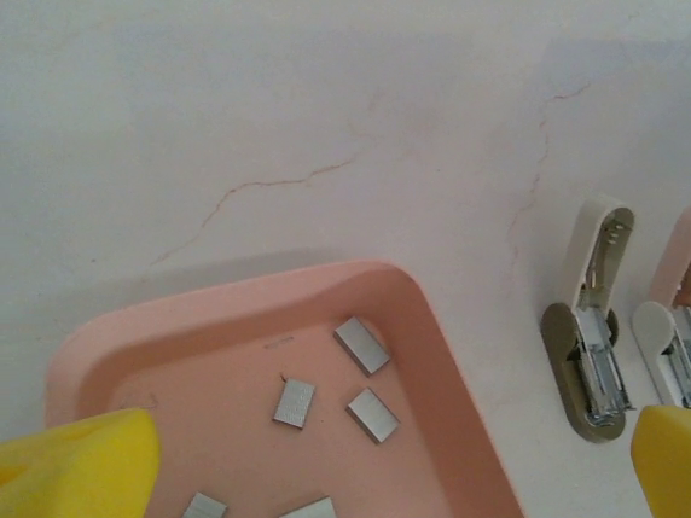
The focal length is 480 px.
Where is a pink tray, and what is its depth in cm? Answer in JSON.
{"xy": [202, 358], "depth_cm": 19.6}
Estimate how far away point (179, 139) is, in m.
0.25
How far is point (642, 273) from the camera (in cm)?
28.7
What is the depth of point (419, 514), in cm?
18.7
